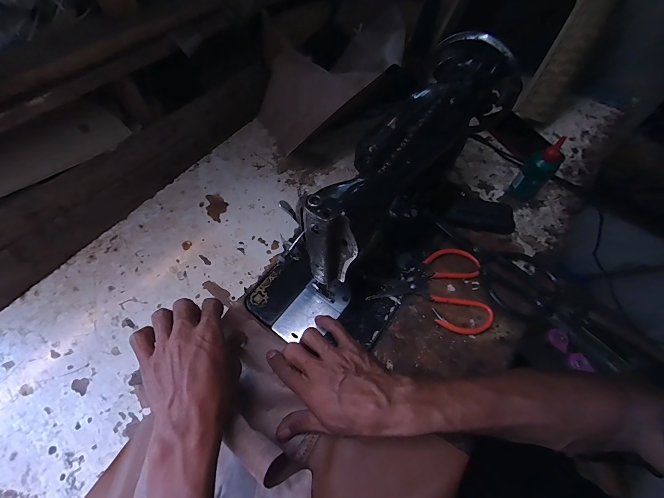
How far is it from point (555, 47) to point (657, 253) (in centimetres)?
74.9

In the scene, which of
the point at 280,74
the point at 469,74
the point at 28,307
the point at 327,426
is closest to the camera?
the point at 327,426

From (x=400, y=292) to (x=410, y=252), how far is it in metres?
0.068

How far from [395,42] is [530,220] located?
40.2cm

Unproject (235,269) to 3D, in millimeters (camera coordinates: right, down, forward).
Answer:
(-141, 30, 453)

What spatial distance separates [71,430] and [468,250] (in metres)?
0.548

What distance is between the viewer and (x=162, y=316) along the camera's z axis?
329mm

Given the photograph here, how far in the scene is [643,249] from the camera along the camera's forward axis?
89.6 cm

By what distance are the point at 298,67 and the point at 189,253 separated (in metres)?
0.356

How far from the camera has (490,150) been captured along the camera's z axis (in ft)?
1.805

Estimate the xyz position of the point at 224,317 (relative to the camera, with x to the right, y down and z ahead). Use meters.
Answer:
(-0.145, 0.092, 0.415)

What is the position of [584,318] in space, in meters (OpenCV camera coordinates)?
(0.715, 0.197, 0.877)

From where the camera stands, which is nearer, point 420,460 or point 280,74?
point 420,460

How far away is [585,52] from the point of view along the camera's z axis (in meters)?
0.514

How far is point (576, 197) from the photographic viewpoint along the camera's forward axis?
518mm

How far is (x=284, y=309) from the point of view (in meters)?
0.424

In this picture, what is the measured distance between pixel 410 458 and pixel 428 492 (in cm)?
3.3

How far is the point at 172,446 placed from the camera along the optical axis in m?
0.257

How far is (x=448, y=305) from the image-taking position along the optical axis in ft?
1.380

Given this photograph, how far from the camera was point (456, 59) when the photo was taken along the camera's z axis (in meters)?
0.403

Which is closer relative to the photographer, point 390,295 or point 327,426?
point 327,426

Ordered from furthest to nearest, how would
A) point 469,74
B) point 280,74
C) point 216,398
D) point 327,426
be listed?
point 280,74 > point 469,74 > point 327,426 > point 216,398

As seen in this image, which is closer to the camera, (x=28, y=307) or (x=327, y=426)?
(x=327, y=426)
